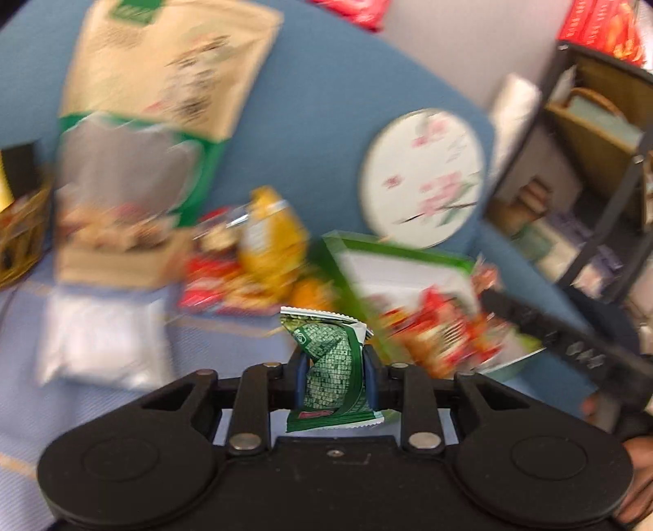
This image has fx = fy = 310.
Find the depth of the spot at pixel (497, 216). Answer in a sentence.
Measured from the camera, the spot at pixel (497, 216) is 23.4 in away.
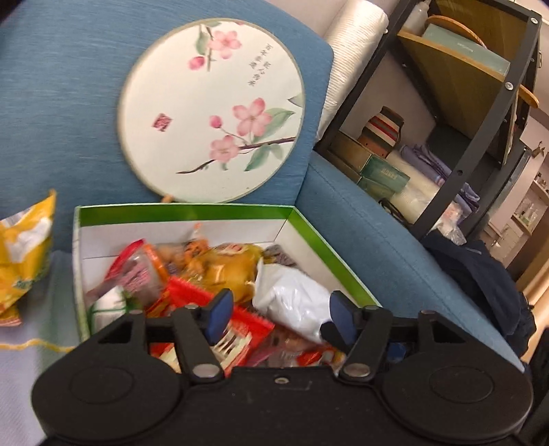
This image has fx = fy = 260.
Find the depth of the spot at pixel (299, 224). Answer in a sentence.
Measured from the camera, the spot at pixel (299, 224) is 13.7 in away.
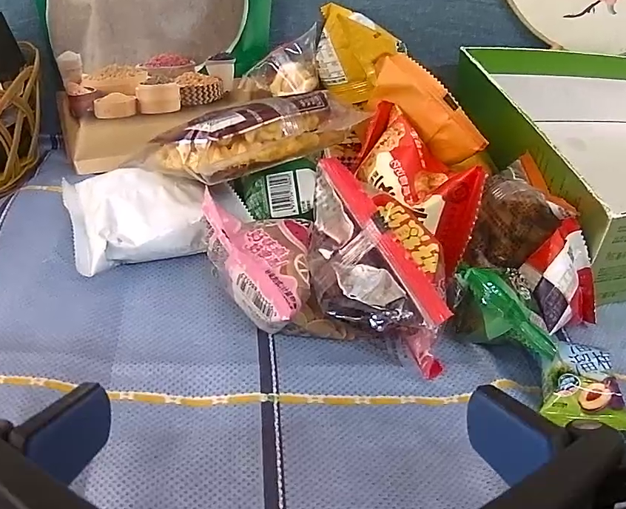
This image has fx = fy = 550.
Find the depth of the spot at pixel (96, 261). Answer in a sentence.
Measured from the camera, the spot at pixel (96, 261) is 10.0 in away.
